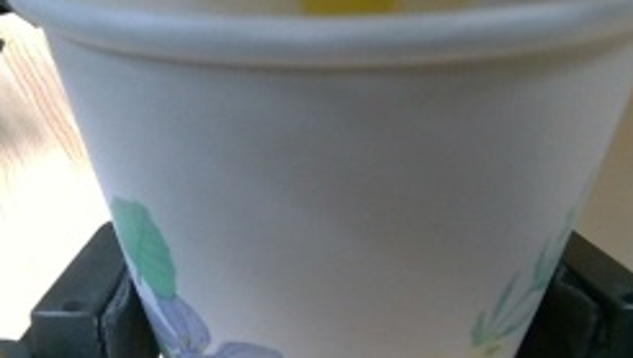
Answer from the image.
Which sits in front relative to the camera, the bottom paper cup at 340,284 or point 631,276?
The bottom paper cup at 340,284
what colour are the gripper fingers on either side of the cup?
The gripper fingers are black.
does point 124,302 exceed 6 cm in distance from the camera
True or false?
True
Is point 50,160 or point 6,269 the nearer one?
Point 6,269
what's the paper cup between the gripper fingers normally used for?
holding drinks
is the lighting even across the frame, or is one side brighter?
It's uneven, with the left side behind the cup much brighter.
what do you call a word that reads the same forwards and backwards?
a palindrome
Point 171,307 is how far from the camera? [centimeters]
6.2 cm
